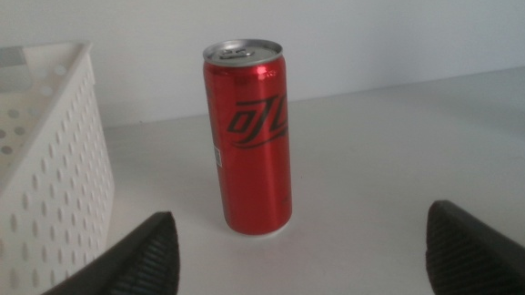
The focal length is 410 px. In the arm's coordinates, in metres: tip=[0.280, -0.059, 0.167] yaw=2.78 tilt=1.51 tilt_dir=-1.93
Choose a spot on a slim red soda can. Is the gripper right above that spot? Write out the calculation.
Slim red soda can: at (243, 62)
Going straight down, the gripper lands: below the image
Error right in the image ~ -0.032 m
Error up in the image ~ 0.149 m
Image right, in the arm's axes = (cos(yaw), sin(yaw)) = (cos(2.78), sin(2.78)) = (-0.935, 0.354)
Image up, in the arm's axes = (-sin(yaw), cos(yaw)) = (-0.354, -0.935)
Move = error right * image right + error up * image up = -0.032 * (-0.935, 0.354) + 0.149 * (-0.354, -0.935) = (-0.023, -0.151) m
Target = tip + move = (0.280, -0.059) + (-0.023, -0.151) = (0.257, -0.210) m
Length of the move = sqrt((-0.023)**2 + (-0.151)**2) = 0.153 m
Lined up (within 0.02 m)? 0.153 >= 0.02, so no
